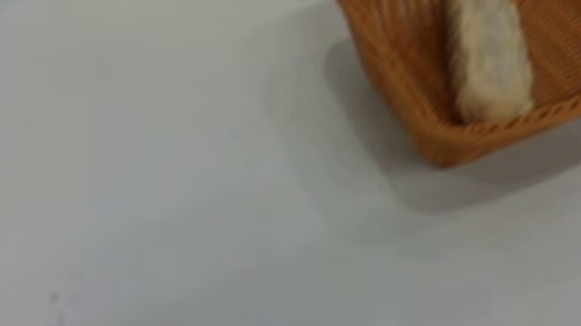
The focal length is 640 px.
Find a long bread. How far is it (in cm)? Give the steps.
Position in the image: (490, 58)
Opposite edges: (450, 60), (528, 56)
Size in pixels = √((528 - 450)² + (60 - 56)²) = 78 px
Real size ≈ 6.1 cm
Depth = focal length · real size / size in pixels = 640 · 6.1 / 78 = 50.1 cm
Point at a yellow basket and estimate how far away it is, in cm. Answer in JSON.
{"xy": [449, 137], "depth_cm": 43.9}
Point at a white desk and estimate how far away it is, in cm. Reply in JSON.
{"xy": [187, 260], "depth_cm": 50.7}
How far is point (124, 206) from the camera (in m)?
0.53
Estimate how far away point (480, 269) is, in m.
0.49
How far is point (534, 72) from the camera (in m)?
0.57
